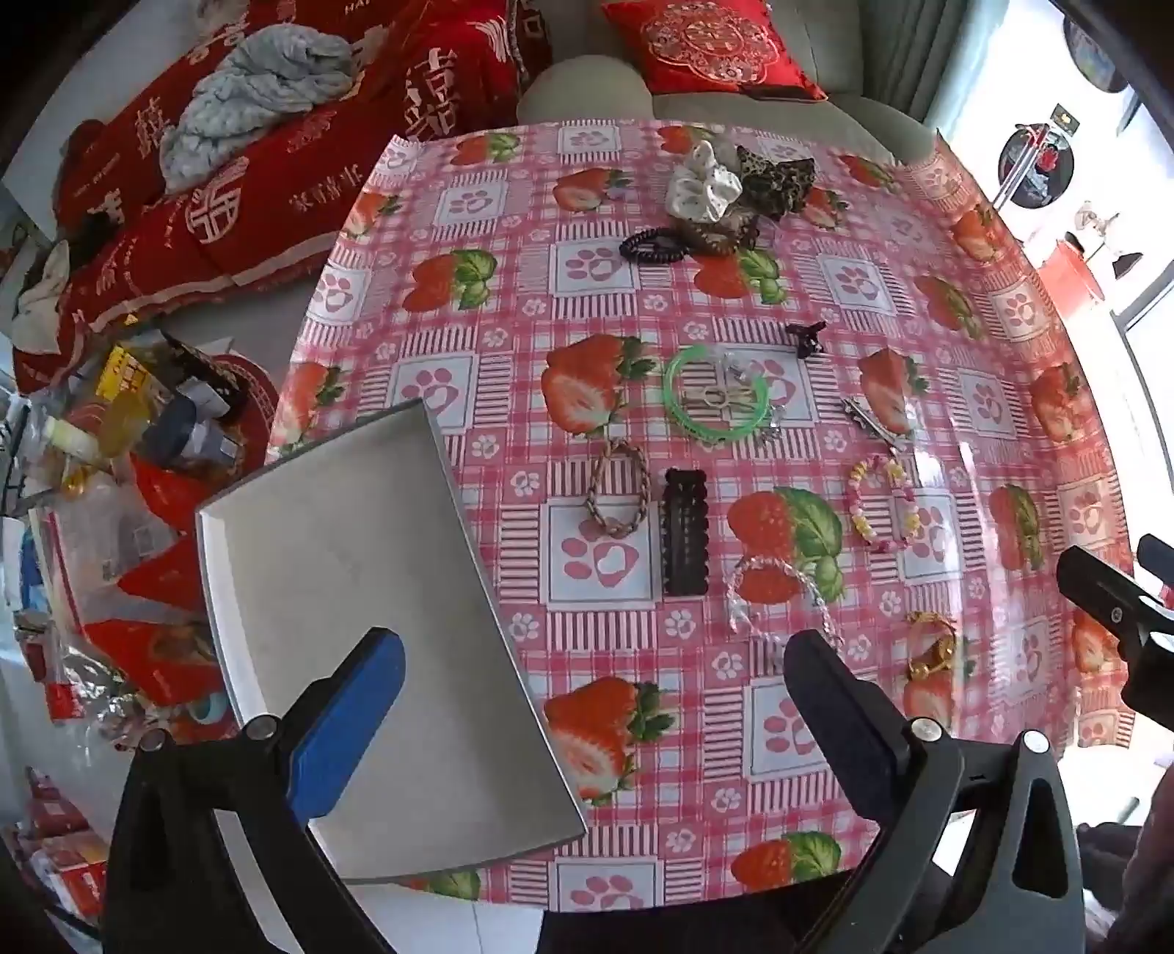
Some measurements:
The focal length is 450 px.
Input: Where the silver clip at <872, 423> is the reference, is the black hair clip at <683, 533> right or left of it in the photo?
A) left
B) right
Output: A
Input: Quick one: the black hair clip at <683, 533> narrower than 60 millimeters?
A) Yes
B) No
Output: A
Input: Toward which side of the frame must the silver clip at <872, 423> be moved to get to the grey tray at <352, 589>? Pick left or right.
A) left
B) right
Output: A
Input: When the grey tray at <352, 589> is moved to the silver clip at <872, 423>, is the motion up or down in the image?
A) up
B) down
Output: A
